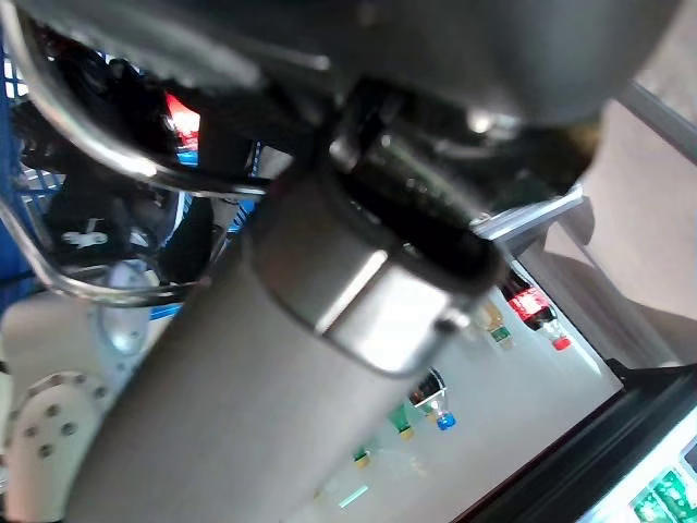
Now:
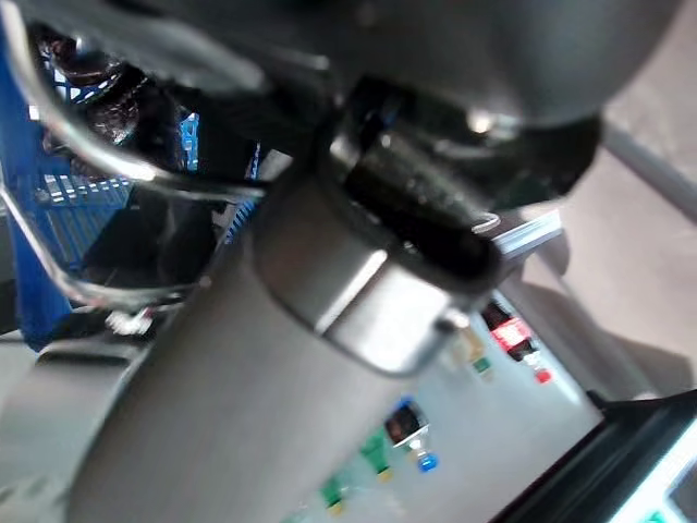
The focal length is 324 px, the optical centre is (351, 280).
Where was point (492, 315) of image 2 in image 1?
[509, 285]
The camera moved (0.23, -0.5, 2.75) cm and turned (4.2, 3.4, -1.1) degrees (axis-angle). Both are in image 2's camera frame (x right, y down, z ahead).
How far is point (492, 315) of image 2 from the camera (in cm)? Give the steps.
Same point in image 1: (509, 285)
Lens distortion: small
Without the rotation = (509, 285) rotated by (-4.2, -3.4, 1.1) degrees = (486, 311)
Shift in x = 486 - 492 = -6 px, too small to triangulate
Depth by eye ≈ 59.9 cm
